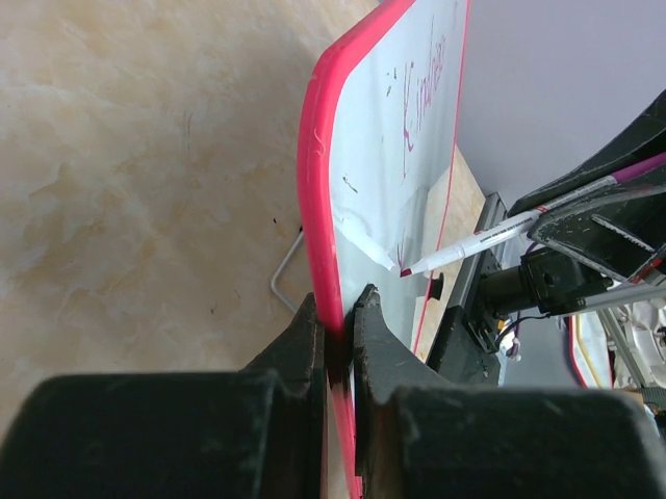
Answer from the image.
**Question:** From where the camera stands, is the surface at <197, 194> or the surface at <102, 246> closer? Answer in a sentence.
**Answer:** The surface at <102, 246> is closer to the camera.

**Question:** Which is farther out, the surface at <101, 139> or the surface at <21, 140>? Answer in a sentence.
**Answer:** The surface at <101, 139> sits farther back.

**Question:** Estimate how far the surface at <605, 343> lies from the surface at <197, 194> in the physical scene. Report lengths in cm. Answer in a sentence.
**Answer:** It comes to 112 cm.

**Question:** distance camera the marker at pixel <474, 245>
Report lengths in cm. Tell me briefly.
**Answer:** Maybe 22 cm.

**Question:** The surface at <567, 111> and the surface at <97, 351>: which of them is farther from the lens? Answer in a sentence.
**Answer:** I'd go with the surface at <567, 111>.

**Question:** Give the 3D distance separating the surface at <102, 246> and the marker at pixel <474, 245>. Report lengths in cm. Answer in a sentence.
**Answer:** My estimate is 20 cm.

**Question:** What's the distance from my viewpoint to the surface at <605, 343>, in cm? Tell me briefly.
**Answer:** Depth: 103 cm.

